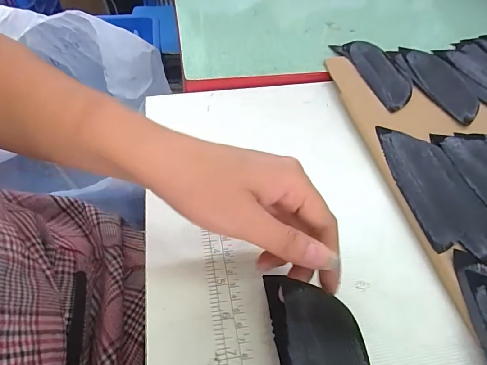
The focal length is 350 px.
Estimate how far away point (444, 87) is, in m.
0.39
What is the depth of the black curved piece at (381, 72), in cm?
40.2
